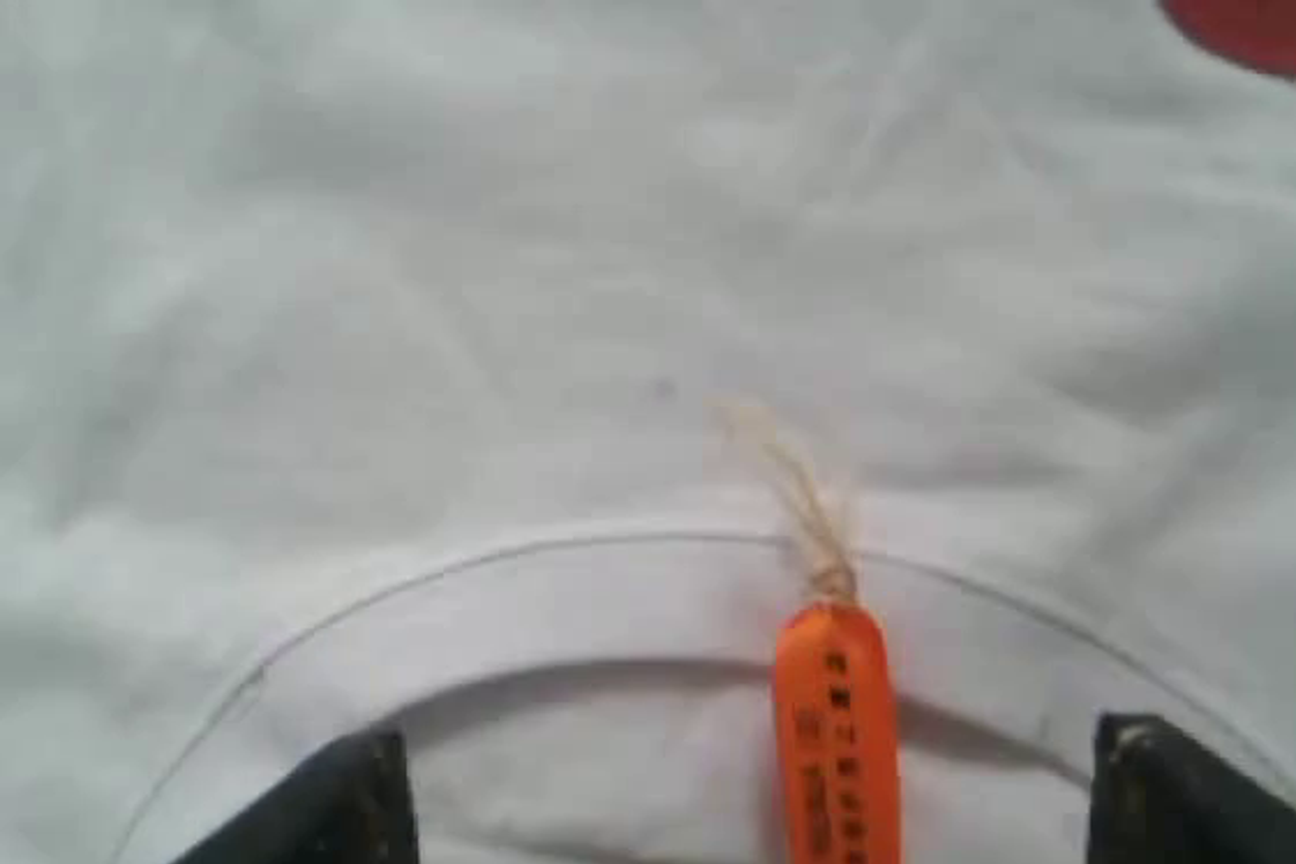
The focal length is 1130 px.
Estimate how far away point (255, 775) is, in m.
0.170
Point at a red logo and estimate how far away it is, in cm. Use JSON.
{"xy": [1276, 35], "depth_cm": 15.0}
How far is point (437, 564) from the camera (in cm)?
16.9
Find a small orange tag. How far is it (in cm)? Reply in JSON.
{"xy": [835, 691], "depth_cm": 15.0}
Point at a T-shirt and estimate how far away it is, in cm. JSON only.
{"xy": [386, 294], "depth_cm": 17.3}
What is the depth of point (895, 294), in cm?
16.0
